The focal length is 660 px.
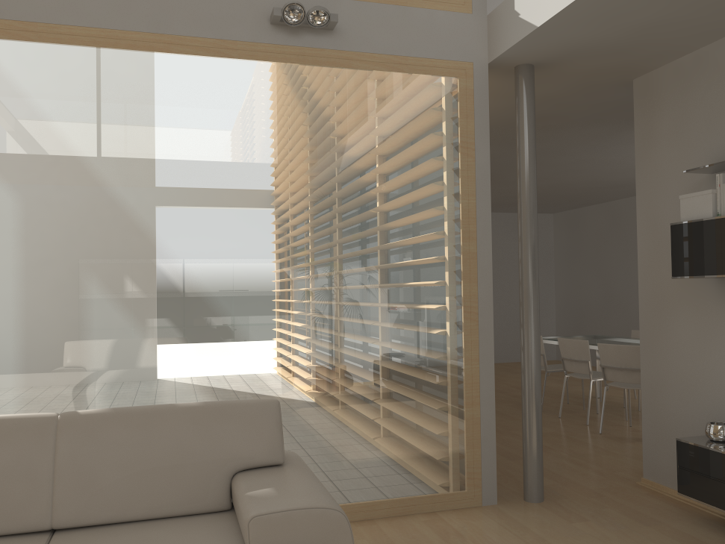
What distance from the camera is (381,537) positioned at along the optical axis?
3.50 meters

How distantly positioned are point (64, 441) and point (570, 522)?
2664 millimetres

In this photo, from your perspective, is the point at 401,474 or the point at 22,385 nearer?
the point at 22,385

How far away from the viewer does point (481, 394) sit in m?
4.00

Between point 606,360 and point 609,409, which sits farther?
point 609,409

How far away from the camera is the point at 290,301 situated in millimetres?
3697

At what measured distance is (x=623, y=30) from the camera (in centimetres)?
359

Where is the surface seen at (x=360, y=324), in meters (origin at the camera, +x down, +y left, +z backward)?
(0.31, 0.01, -3.81)

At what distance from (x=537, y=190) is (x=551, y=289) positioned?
3.33 meters

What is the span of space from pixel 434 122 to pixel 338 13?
2.75ft

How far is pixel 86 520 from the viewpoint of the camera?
2496 mm

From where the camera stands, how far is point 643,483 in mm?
4333

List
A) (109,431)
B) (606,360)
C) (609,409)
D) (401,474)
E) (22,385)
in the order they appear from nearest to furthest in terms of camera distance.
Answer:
1. (109,431)
2. (22,385)
3. (401,474)
4. (606,360)
5. (609,409)

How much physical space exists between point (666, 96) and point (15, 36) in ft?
12.3

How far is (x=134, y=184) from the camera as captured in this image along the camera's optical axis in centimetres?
349

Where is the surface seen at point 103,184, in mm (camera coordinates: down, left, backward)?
(-453, 1343, -3449)

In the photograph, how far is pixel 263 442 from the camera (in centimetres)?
276

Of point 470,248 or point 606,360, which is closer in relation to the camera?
point 470,248

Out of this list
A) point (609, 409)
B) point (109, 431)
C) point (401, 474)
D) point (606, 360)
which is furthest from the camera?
point (609, 409)

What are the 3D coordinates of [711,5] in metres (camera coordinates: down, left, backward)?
(-1.33, -1.73, -3.29)

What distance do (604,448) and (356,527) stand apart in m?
2.64

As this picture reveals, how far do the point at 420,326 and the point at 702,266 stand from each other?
5.09 feet

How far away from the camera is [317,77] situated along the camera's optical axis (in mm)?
3786
